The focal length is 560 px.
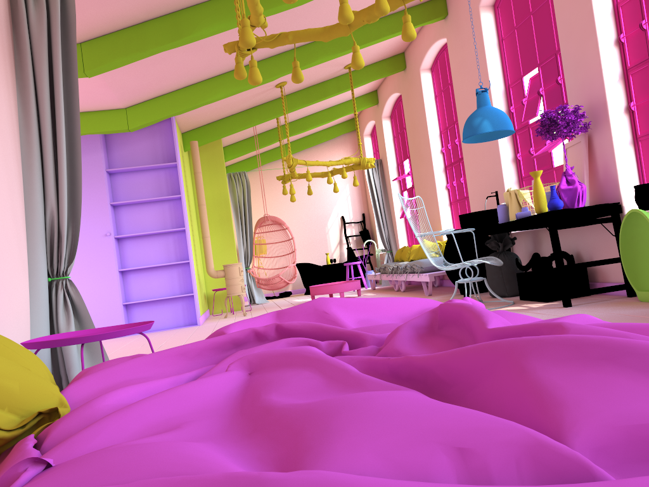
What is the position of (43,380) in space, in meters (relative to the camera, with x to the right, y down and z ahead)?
(-0.64, 0.30, 1.28)

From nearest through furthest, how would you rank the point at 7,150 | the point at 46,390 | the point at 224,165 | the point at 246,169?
the point at 46,390 < the point at 7,150 < the point at 224,165 < the point at 246,169

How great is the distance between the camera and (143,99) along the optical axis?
713 cm

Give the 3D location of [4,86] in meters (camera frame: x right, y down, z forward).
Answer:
(-1.84, -0.94, 3.24)

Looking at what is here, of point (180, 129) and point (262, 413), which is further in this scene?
point (180, 129)

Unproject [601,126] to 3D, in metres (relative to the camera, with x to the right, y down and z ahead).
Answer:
(2.45, -1.09, 4.98)

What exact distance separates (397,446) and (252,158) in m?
13.1

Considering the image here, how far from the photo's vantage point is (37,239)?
3.29 meters

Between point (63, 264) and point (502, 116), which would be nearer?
point (63, 264)

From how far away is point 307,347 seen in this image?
130 cm

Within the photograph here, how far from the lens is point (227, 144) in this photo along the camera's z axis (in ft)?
36.8

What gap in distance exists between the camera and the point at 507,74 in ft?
22.5

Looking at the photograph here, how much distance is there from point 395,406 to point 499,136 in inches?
222

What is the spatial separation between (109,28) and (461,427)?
536 centimetres

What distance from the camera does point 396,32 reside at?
304 inches

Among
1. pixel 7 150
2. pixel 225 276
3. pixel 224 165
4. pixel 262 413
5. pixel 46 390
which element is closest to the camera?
pixel 262 413

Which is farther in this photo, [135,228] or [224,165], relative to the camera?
[224,165]

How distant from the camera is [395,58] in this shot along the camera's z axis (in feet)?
32.2

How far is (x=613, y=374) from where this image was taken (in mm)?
837

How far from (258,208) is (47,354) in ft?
34.5

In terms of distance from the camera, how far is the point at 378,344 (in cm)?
151

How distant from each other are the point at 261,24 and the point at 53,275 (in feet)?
7.19

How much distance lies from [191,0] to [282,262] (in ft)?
28.8
